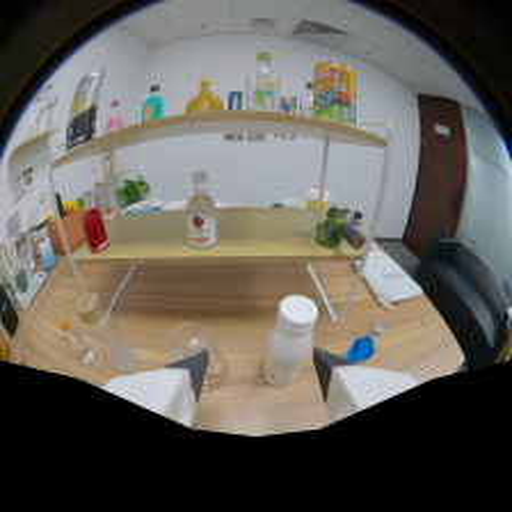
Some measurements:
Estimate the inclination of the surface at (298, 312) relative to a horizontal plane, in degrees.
1
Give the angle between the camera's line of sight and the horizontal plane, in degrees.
31
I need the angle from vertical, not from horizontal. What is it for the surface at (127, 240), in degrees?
89
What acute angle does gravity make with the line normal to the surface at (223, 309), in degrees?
0
